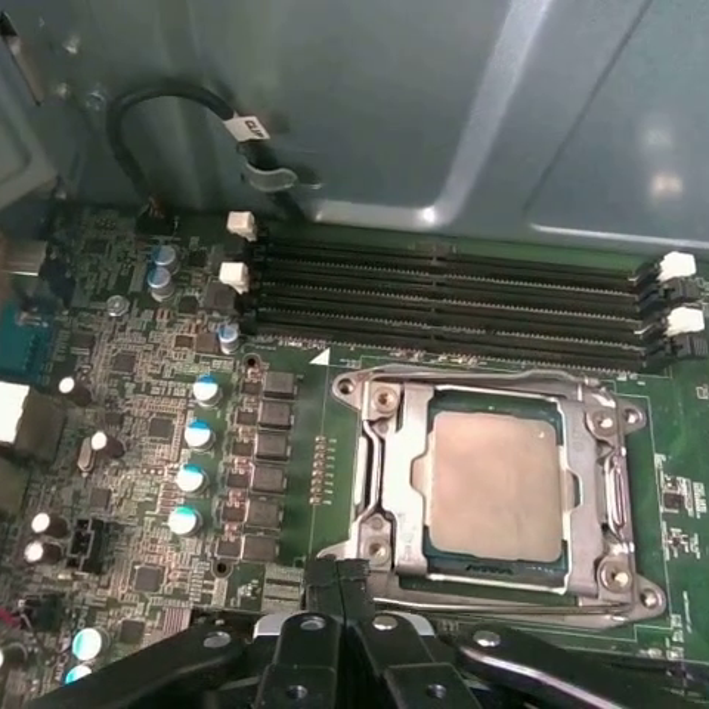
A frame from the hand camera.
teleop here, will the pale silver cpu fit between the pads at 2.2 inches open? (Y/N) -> Y
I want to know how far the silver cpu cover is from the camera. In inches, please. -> 6.9 inches
